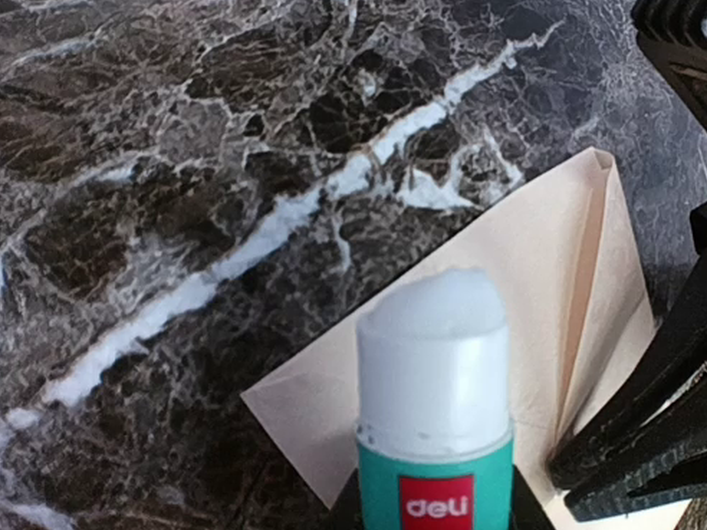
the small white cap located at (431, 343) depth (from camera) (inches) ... 2
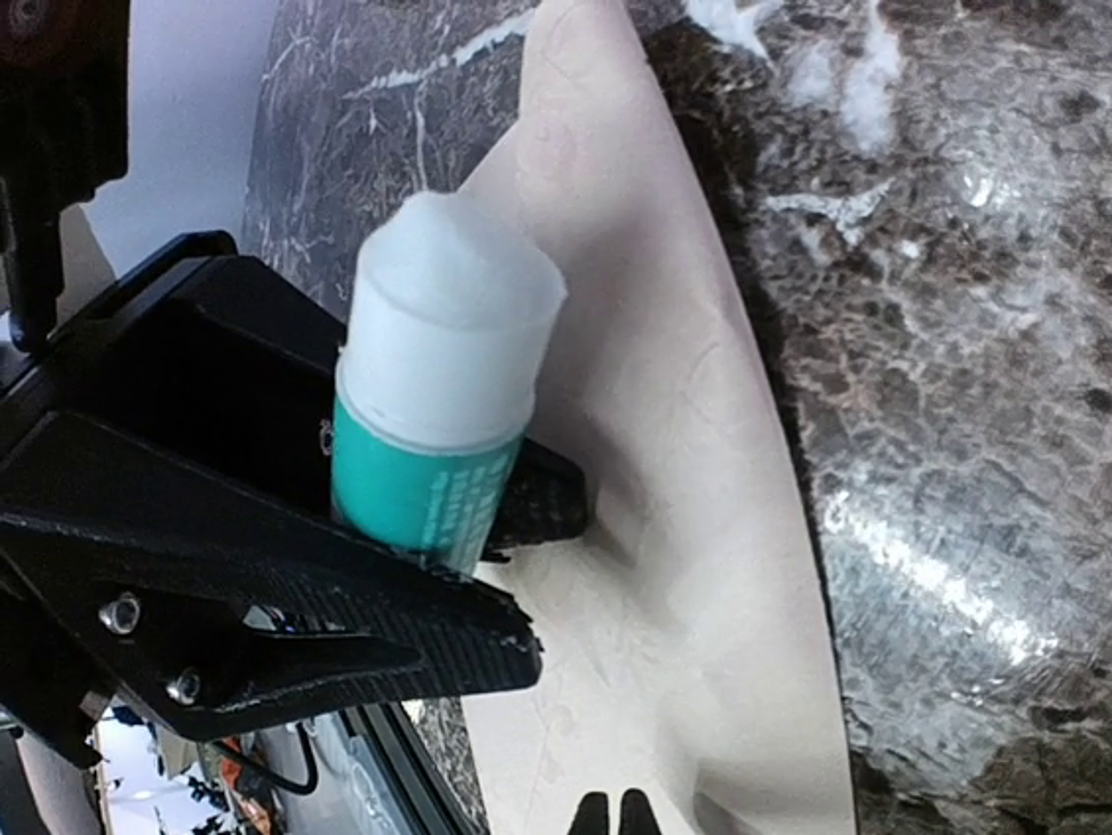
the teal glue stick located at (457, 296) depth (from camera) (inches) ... 2
